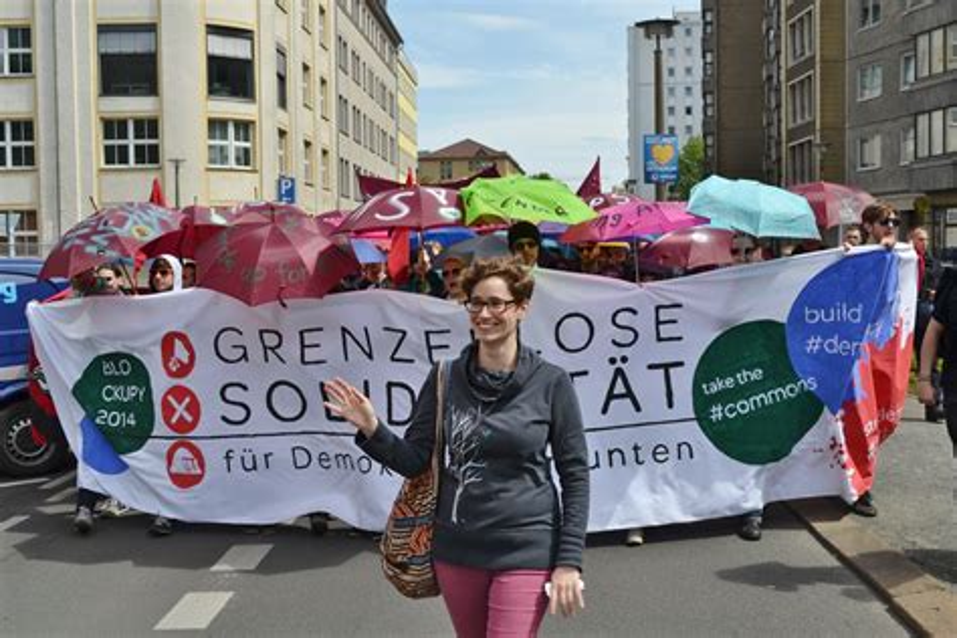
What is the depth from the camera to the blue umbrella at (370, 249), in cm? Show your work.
Edge pixels: (349, 240), (386, 260)
Real span across the line of sight ≈ 45.2 cm
Span in pixels = sqrt((386 - 349)^2 + (260 - 240)^2) = 42 px
Focal length ≈ 1100 px
Depth = focal length * real span / span in pixels = 1100 * 45.2 / 42 = 1183.8 cm
